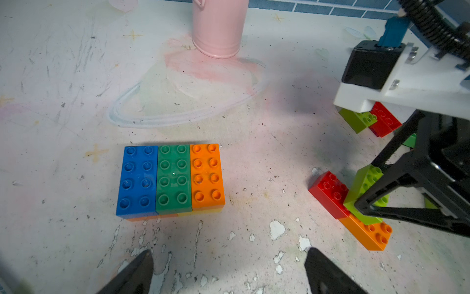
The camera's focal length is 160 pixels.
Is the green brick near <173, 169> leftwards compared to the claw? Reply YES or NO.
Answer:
YES
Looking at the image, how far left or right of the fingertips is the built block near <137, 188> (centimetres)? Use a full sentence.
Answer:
To be in line with the built block near <137, 188>, the fingertips should slide 8.6 cm to the left.
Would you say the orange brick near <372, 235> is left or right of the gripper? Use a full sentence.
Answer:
To center on the orange brick near <372, 235>, the arm must translate right.
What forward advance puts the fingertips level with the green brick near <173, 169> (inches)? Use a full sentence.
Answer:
Moving straight along its axis, the tool tip reaches the level of the green brick near <173, 169> after 3.2 in.
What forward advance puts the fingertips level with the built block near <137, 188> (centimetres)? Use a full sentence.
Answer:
Along the tool axis, the built block near <137, 188> sits beyond the tool tip by 6.3 cm.
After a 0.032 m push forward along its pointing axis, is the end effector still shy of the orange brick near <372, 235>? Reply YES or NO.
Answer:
YES
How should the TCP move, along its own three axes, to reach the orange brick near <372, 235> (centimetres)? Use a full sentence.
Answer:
Move 16.8 cm to the right, 7.5 cm down and 7.1 cm forward.
